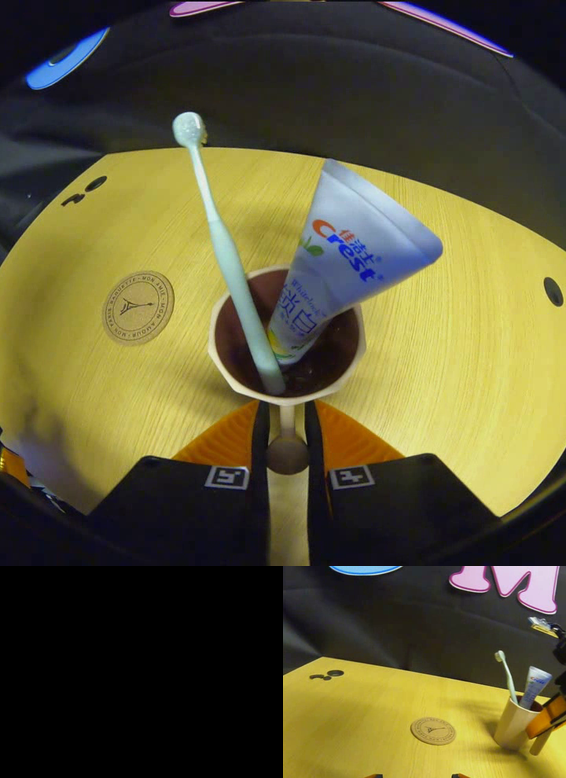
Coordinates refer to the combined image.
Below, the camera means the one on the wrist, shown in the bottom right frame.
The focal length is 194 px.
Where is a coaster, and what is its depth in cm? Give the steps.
Pixel: (434, 731)
Edge pixels: (411, 725), (455, 736)
Apparent span = √((455 − 411)² + (736 − 725)²) = 45 px
Real span ≈ 9.3 cm
Depth = focal length × real span ÷ apparent span = 194 × 9.3 ÷ 45 = 40.1 cm
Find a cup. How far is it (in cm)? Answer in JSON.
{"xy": [513, 729], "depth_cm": 33.1}
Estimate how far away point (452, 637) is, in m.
0.595
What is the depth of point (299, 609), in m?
0.535
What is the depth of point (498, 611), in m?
0.517
